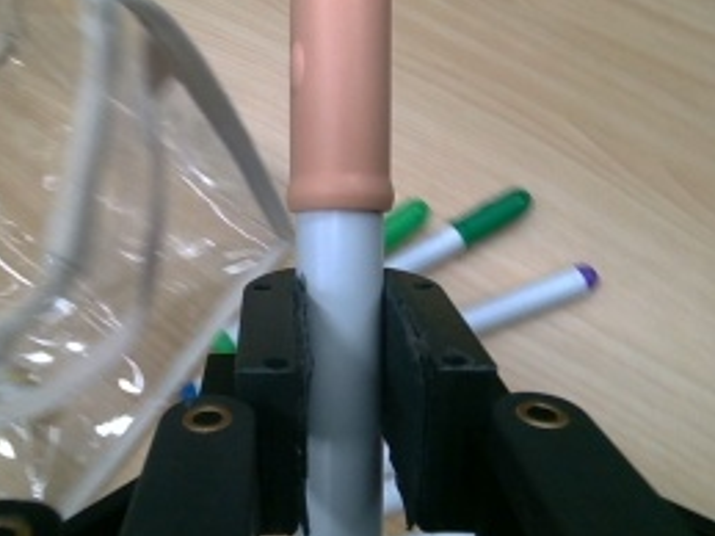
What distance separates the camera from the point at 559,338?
31.9 centimetres

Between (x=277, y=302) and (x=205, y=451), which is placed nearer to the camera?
(x=205, y=451)

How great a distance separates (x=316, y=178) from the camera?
0.098 meters

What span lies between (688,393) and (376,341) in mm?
268

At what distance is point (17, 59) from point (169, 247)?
0.177 m

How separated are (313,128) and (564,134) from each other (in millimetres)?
298

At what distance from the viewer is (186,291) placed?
31.9 centimetres

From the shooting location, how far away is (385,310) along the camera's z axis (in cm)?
10.0

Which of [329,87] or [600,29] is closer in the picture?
[329,87]

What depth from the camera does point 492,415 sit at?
0.074 metres

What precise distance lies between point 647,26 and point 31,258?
0.396m

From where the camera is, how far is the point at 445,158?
1.163ft

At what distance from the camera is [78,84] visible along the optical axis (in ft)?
1.198

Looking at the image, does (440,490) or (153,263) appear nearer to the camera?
(440,490)

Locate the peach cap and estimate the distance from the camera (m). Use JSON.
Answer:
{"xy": [340, 84], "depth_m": 0.097}

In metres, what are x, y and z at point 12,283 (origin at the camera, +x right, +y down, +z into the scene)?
(-0.193, 0.008, 0.316)

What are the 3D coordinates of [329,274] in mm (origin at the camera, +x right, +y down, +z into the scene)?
(-5, 1, 98)

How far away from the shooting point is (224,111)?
210 mm
